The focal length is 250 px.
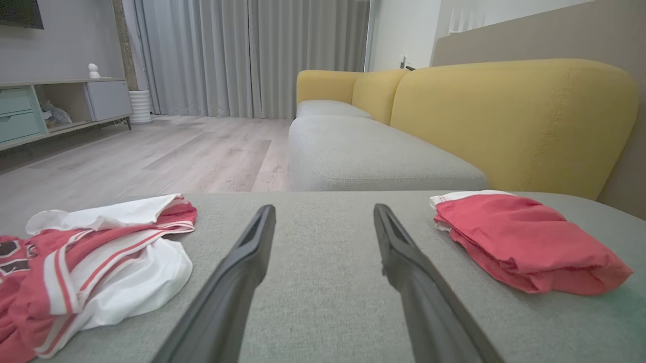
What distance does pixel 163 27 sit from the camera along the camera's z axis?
3051mm

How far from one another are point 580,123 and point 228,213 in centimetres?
87.3

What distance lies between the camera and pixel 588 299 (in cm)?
23.9

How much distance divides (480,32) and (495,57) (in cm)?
21.3

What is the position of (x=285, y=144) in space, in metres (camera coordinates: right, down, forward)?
(-0.347, -0.444, 2.277)

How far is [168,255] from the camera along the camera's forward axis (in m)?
0.253

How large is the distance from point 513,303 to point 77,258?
399 millimetres

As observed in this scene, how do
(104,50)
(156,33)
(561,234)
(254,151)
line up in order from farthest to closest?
(156,33), (104,50), (254,151), (561,234)

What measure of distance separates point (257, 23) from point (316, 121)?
2749 mm

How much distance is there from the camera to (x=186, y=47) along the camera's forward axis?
3.170m

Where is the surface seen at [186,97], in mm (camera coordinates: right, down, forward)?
(-1900, -1336, 3400)

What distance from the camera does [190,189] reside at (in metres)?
1.303

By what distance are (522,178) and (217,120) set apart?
10.843 feet

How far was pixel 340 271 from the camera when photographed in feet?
0.854

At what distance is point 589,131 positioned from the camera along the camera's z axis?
0.619 meters

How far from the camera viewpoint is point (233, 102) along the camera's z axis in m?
3.501

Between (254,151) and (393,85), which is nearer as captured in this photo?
(393,85)

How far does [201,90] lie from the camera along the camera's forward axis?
11.135ft

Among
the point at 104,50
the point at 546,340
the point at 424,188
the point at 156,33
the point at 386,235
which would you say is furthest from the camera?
the point at 156,33

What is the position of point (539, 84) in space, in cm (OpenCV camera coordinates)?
(59.6, -29.8, 65.5)

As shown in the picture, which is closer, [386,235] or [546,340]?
[386,235]

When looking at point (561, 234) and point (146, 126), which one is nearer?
point (561, 234)

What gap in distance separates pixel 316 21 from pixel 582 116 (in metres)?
3.420
